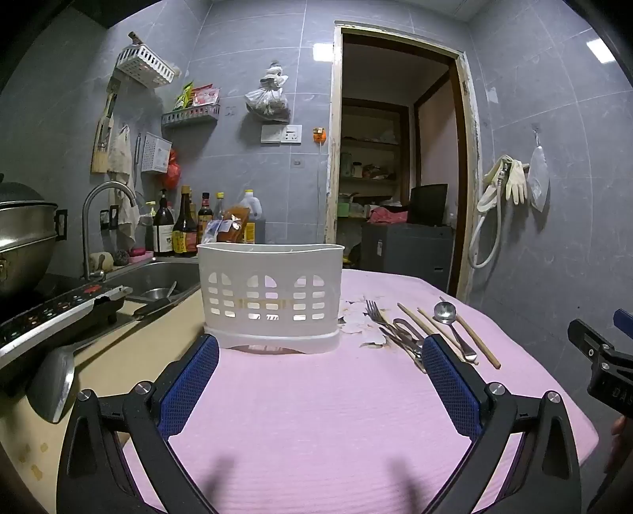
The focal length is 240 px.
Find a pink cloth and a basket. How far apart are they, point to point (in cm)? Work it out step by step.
Pink cloth: pixel (317, 395), depth ≈ 20.7 cm
Basket: pixel (271, 293), depth ≈ 27.0 cm
Offset in the image plane ≈ 10.6 cm
Depth offset = 27.0 - 20.7 = 6.3 cm
Total distance = √(offset in the image plane² + depth offset²) = √(10.6² + 6.3²) = 12.3 cm
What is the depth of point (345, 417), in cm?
17.8
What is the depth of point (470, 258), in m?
0.996
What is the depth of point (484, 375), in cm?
22.2
